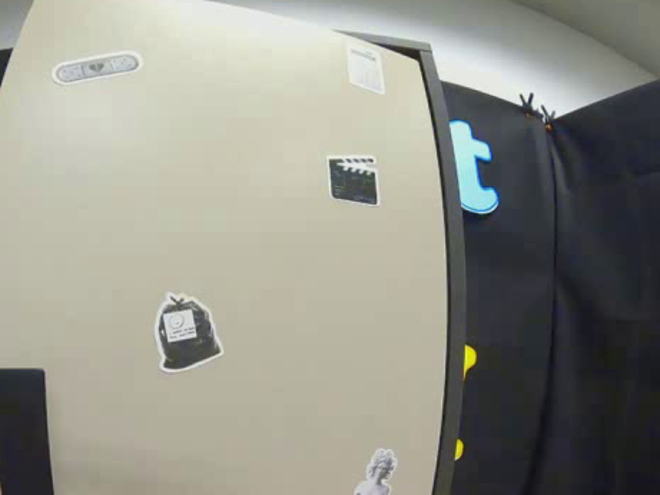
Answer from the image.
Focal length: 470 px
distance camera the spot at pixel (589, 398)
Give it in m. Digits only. 0.963
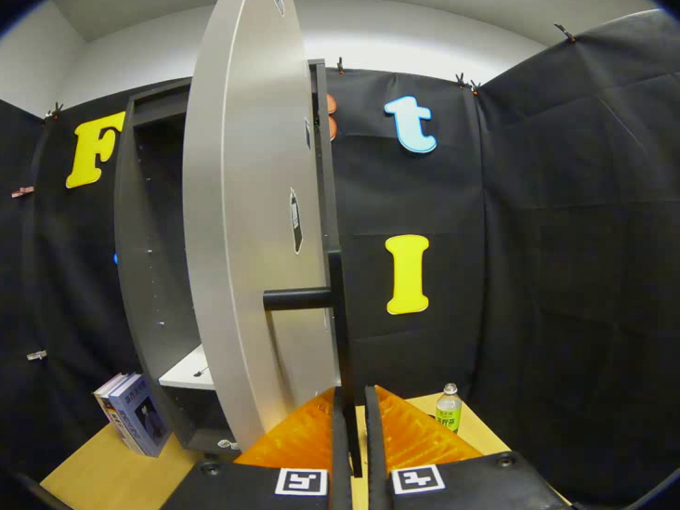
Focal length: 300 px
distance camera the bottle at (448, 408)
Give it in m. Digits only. 0.586
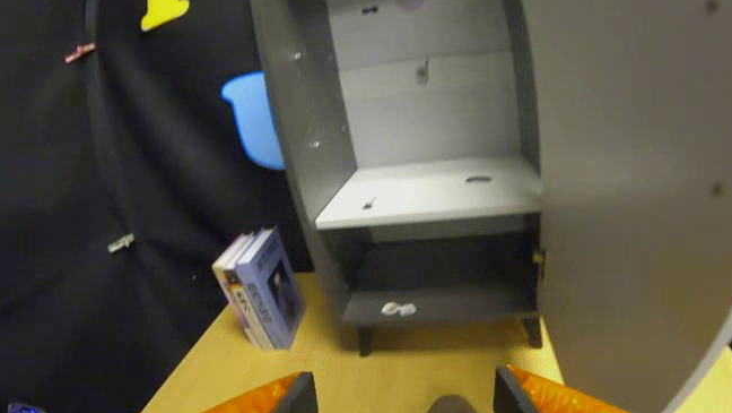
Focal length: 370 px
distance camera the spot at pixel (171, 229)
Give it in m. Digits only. 0.946
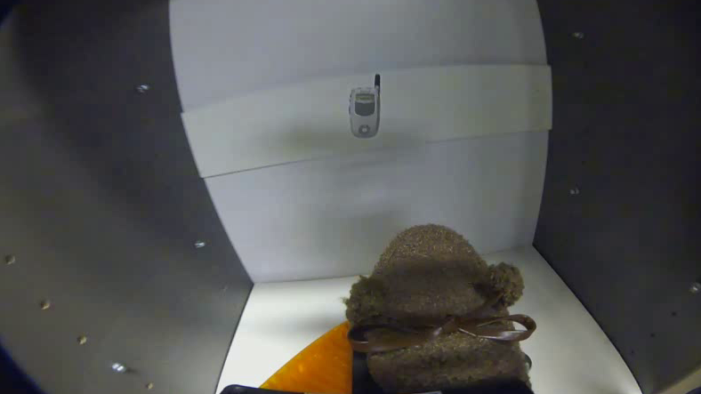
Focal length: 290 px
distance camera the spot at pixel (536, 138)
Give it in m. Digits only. 0.231
